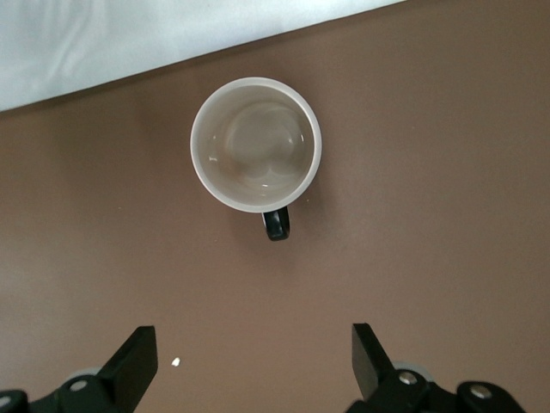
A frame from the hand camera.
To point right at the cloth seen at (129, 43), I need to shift thirteen centimetres to the left and twenty centimetres up.
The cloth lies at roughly thirty-two centimetres from the camera.
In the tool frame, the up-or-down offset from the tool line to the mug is ten centimetres up.
